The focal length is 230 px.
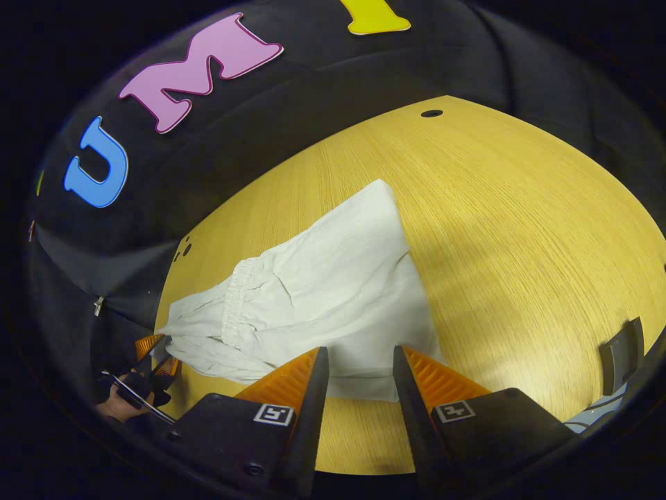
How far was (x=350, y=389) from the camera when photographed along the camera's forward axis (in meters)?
0.162

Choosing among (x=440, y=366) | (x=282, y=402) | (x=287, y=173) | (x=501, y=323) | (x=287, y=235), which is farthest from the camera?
(x=287, y=173)

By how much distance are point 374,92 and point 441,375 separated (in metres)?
0.640

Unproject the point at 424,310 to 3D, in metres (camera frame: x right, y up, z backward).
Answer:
(0.077, -0.058, -0.172)

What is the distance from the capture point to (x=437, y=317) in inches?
6.54

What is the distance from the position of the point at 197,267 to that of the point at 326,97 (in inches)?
23.91

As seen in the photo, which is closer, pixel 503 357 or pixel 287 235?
pixel 503 357

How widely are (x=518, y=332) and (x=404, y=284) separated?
11.5 cm

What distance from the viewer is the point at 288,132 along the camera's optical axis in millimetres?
508

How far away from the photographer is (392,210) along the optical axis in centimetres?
24.6

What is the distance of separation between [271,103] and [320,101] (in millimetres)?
122

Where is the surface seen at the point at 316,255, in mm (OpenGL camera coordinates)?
(-20, -8, -266)

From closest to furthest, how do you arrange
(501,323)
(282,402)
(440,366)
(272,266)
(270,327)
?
(282,402) < (440,366) < (501,323) < (270,327) < (272,266)

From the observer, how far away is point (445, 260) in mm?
193

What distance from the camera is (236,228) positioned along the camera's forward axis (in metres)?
0.514

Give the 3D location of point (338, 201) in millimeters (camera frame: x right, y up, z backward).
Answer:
(9, 88, -350)

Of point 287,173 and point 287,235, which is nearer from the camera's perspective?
point 287,235

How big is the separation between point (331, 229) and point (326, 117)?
422mm

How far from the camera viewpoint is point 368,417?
140 mm

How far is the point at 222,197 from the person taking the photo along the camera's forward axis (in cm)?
65.2

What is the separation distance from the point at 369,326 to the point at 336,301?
0.164 feet

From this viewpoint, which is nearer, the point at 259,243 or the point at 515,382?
the point at 515,382

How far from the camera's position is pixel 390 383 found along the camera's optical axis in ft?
0.489
